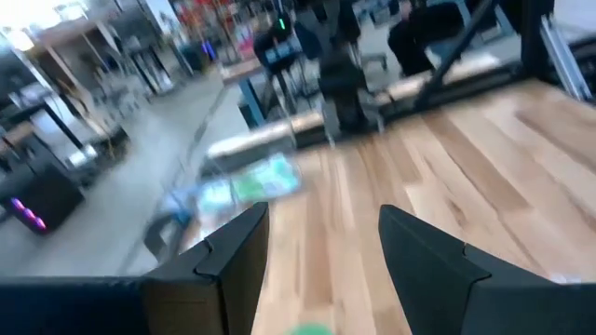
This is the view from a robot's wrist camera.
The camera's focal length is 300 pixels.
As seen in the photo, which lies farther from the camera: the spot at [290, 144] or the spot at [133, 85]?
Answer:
the spot at [133, 85]
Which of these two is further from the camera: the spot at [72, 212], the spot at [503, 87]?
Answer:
the spot at [72, 212]
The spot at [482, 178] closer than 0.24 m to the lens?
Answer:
no
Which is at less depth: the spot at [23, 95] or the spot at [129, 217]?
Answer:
the spot at [129, 217]
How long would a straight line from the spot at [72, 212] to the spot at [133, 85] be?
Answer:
about 3.00 m
